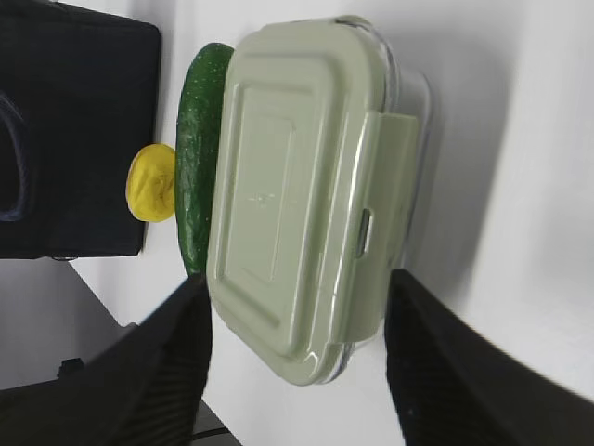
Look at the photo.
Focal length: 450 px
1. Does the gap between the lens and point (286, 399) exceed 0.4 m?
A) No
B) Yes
A)
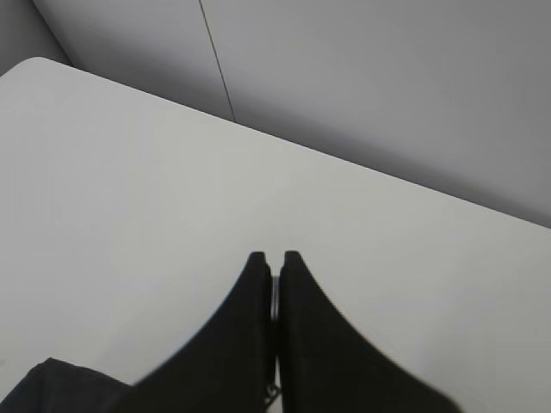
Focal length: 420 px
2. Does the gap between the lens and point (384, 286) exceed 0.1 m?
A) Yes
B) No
A)
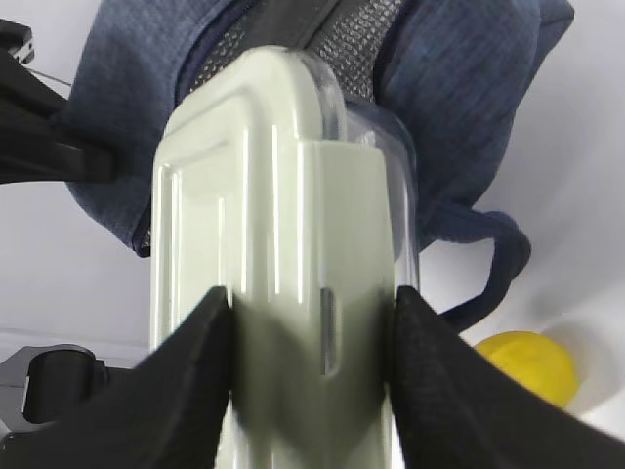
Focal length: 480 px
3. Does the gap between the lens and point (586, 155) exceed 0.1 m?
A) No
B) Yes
B)
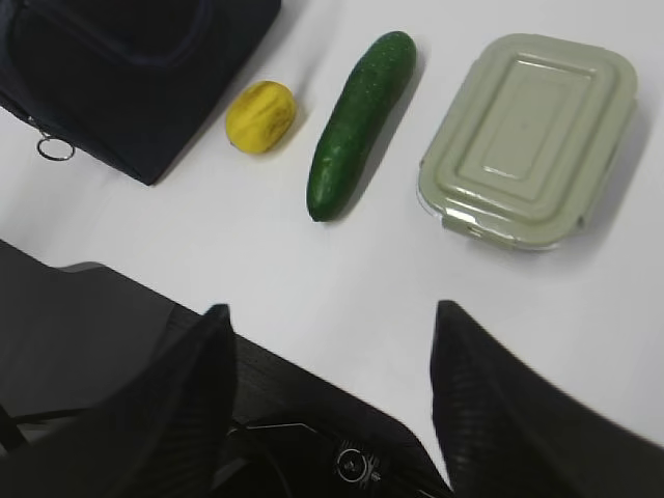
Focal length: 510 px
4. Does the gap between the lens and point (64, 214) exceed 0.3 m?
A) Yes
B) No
A)
